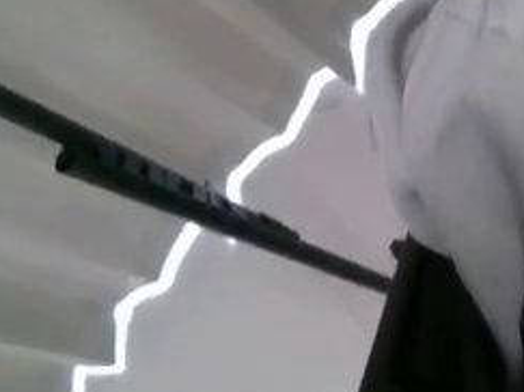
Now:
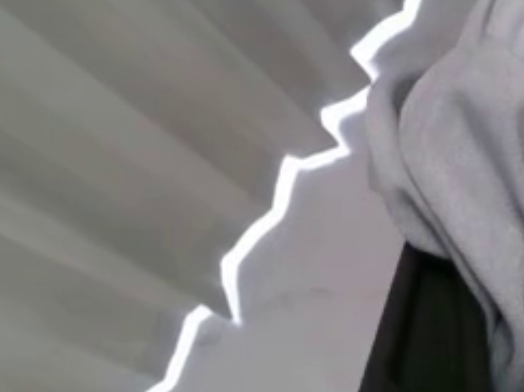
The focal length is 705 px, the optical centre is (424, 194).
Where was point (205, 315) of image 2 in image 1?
[330, 78]
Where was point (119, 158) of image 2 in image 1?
out of view
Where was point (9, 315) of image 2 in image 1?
[146, 44]
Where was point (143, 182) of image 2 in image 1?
out of view
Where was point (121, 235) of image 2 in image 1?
out of view
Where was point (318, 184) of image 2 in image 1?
out of view
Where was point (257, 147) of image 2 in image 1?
out of view
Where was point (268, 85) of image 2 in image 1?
out of view
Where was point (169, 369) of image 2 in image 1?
[289, 124]
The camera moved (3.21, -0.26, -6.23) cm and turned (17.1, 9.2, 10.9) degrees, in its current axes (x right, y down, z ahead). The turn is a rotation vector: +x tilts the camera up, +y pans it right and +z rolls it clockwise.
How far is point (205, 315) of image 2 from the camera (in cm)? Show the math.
Match in image 1: (330, 78)
Lens distortion: small
Without the rotation = (330, 78) rotated by (-17.1, -9.2, -10.9) degrees = (210, 321)
Parallax in y = 321 - 315 = 6 px, too small to triangulate
Estimated depth ≈ 143.9 cm
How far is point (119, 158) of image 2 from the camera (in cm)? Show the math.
Match in image 1: out of view, so can't triangulate
Estimated depth ≈ 125.1 cm
